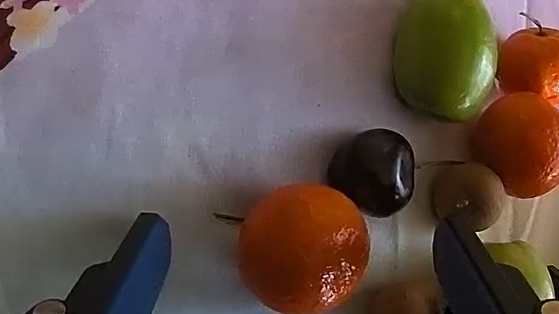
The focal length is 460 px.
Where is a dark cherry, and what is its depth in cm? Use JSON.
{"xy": [373, 167], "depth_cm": 13.4}
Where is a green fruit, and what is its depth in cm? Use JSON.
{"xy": [447, 53], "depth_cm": 13.9}
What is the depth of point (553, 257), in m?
0.169
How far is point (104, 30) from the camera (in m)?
0.130
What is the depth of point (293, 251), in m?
0.108
